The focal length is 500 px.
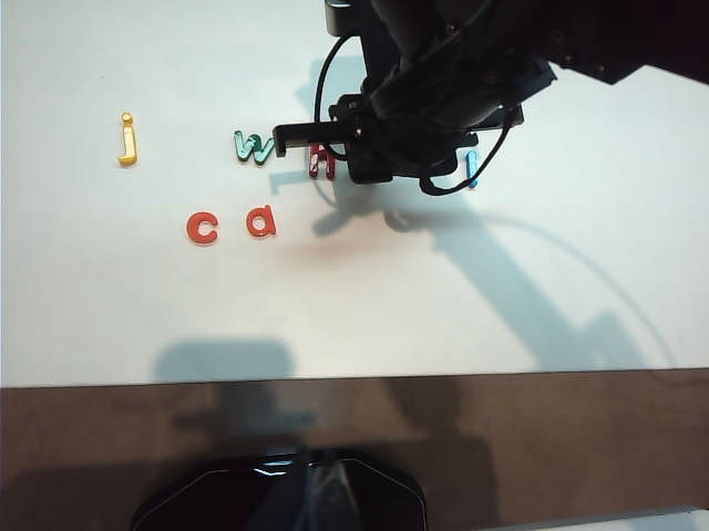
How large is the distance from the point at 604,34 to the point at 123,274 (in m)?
0.338

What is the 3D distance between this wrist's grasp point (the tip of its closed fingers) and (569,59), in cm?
13.8

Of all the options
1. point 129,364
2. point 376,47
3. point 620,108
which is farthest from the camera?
point 620,108

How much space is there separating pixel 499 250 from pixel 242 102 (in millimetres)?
245

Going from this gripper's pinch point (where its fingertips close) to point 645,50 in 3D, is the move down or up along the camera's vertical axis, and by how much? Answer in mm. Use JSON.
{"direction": "up", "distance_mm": 96}

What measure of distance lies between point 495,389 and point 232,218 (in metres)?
0.267

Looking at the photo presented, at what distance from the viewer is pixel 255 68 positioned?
42.4 centimetres

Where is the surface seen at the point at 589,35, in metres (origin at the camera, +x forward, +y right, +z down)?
(0.145, 0.065, -0.066)

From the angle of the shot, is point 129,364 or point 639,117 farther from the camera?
point 639,117

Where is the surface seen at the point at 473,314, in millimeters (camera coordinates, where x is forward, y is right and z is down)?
(402, 88, 38)

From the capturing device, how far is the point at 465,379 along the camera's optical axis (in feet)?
1.398

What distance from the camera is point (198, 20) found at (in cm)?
42.6

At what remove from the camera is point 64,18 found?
408 mm

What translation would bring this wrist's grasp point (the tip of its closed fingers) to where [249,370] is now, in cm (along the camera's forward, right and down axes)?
(27.0, -7.3, 3.7)

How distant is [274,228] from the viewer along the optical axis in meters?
0.390

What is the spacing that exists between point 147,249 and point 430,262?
0.217 meters

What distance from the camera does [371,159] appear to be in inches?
12.57

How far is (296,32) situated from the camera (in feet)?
1.439

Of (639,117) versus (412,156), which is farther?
(639,117)

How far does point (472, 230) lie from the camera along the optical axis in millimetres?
420

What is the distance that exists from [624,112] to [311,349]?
364mm

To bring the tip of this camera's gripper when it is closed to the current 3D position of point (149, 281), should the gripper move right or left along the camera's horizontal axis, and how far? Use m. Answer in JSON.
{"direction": "left", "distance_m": 0.148}

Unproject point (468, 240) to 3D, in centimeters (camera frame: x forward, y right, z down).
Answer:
(41.7, 8.6, -2.2)

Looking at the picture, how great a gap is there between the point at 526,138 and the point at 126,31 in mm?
350

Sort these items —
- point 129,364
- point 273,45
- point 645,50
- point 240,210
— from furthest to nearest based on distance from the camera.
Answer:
1. point 273,45
2. point 240,210
3. point 129,364
4. point 645,50

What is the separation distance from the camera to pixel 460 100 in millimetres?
218

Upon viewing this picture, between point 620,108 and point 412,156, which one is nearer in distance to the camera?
point 412,156
